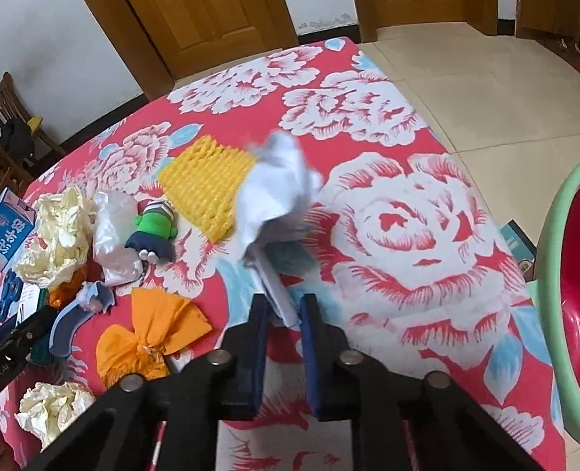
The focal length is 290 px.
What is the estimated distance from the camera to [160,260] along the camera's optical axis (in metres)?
0.173

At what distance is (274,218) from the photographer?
0.107m

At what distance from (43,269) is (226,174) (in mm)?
143

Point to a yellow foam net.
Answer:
(205, 180)

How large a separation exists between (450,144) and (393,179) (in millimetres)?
893

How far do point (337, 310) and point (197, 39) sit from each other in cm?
193.8

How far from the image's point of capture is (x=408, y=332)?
4.46 inches

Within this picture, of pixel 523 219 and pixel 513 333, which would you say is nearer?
pixel 513 333

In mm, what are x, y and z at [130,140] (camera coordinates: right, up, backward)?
(-180, 107, -279)

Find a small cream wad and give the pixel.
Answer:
(50,413)

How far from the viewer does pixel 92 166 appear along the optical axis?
283 mm

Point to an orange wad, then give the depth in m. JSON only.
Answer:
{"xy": [149, 336], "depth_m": 0.129}

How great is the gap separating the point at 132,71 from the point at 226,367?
1.862 metres

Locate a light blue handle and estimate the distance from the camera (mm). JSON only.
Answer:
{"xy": [70, 322], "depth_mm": 160}

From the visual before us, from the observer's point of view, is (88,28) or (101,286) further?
(88,28)

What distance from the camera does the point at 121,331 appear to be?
132mm

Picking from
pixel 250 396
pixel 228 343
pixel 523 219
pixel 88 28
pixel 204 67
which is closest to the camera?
pixel 250 396

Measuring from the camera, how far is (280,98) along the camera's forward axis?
233 millimetres

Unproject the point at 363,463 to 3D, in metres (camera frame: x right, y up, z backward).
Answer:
(0.015, -0.046, -0.044)

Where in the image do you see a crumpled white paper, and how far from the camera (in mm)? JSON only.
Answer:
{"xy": [276, 194], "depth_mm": 109}

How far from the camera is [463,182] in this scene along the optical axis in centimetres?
14.3

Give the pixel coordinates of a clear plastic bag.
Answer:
(113, 236)

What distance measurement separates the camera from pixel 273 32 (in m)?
1.429
